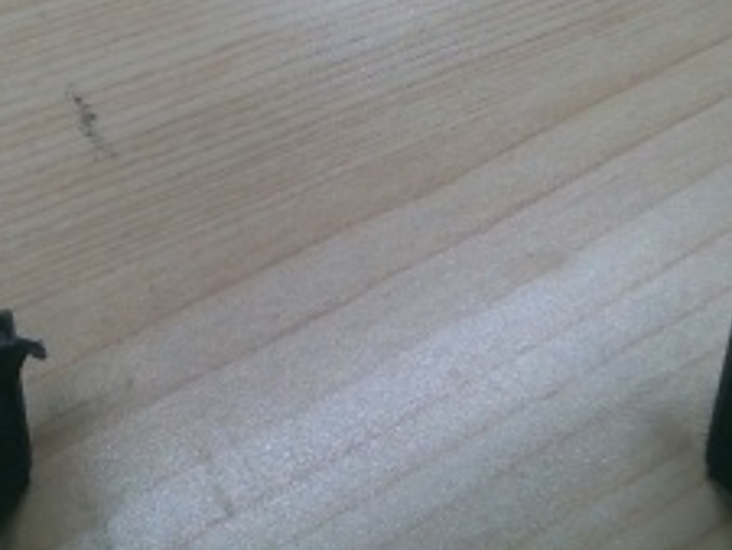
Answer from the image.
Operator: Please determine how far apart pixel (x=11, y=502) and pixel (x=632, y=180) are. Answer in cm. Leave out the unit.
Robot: 11
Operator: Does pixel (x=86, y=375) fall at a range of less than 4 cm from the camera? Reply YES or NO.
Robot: NO
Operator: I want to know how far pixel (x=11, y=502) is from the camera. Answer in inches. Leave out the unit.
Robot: 3
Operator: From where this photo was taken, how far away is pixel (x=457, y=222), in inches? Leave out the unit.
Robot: 5
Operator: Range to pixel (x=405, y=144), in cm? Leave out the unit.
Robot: 12
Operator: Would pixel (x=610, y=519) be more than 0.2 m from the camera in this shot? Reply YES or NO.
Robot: NO
